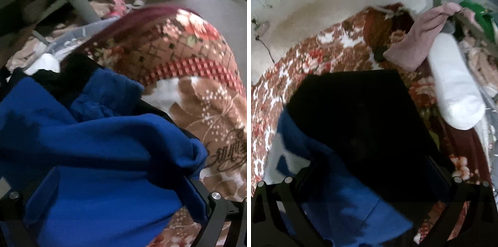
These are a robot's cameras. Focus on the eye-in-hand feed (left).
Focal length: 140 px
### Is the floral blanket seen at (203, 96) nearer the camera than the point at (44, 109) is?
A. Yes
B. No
B

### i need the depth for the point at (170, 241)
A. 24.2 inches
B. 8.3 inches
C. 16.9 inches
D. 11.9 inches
B

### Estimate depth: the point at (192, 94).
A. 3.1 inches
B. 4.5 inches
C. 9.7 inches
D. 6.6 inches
C

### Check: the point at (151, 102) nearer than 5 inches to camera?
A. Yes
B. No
B

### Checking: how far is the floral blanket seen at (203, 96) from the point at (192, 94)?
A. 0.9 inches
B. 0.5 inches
A

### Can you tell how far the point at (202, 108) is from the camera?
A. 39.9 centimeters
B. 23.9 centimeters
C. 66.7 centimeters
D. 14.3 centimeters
B

